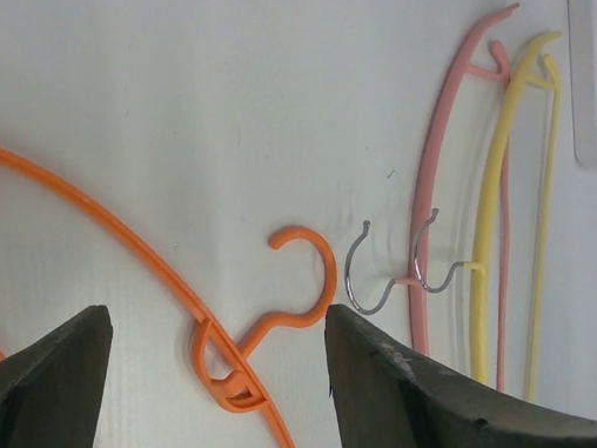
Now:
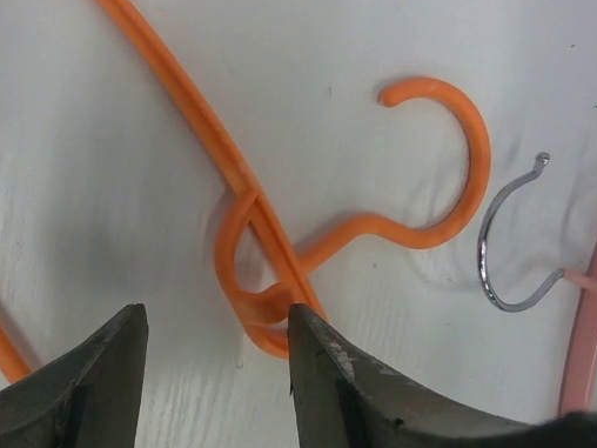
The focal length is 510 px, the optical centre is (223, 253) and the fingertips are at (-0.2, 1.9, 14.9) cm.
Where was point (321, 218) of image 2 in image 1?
[248, 320]
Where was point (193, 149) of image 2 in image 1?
[169, 304]
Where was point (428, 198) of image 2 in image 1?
[306, 294]
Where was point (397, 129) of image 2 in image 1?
[282, 260]
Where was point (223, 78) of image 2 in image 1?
[177, 256]
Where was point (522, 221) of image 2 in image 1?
[366, 256]
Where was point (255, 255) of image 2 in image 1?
[215, 357]
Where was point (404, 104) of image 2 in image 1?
[284, 245]
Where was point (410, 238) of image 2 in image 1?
[300, 321]
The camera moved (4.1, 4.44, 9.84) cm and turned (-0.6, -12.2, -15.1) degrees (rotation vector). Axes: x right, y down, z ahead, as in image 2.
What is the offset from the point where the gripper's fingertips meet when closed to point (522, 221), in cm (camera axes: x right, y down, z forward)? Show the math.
Same point in image 1: (366, 256)
Lens distortion: small
Without the rotation = (366, 256) rotated by (0.6, 12.2, 15.1) degrees = (485, 306)
Disparity in y = 306 - 221 = 85 px
Pixels from centre = 306 - 253 = 53 px
Depth = (focal length · move down - pixels from centre · move ahead) / disparity = (510 · 4.44 - 53 · 9.84) / 85 = (2264.4 - 521.52) / 85 = 1742.88 / 85 = 20.5 cm
Right of the camera ≈ 12.2 cm
Down from the camera ≈ -1.3 cm
Offset = (right, down, depth) - fingertips = (12.2, -1.3, 20.5) - (-0.2, 1.9, 14.9) = (12.4, -3.2, 5.6) cm
Between the fingers? no
